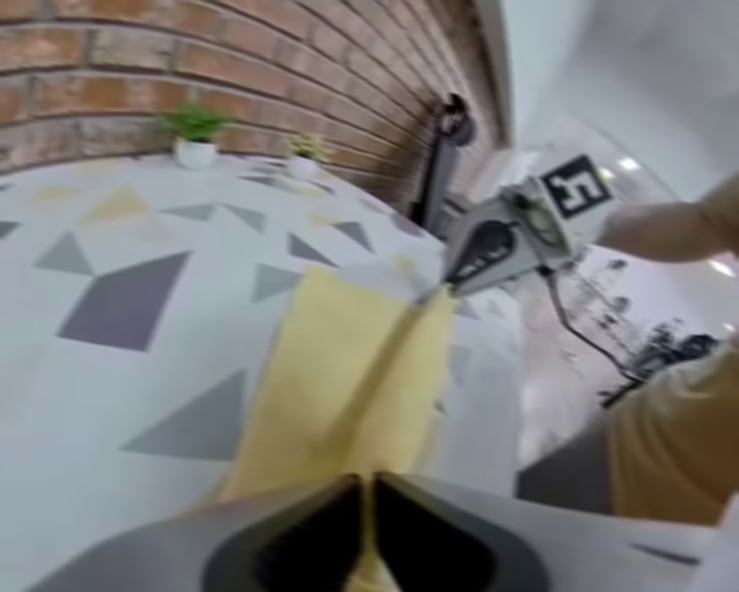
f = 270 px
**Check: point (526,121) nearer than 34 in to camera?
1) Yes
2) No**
2) No

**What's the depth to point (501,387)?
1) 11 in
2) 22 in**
1) 11 in

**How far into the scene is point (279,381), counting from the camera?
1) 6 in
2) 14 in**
1) 6 in

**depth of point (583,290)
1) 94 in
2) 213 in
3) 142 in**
3) 142 in

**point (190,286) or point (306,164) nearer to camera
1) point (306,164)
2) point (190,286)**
2) point (190,286)

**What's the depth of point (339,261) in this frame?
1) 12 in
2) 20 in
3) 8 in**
1) 12 in

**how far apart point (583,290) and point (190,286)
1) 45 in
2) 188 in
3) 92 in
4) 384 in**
2) 188 in

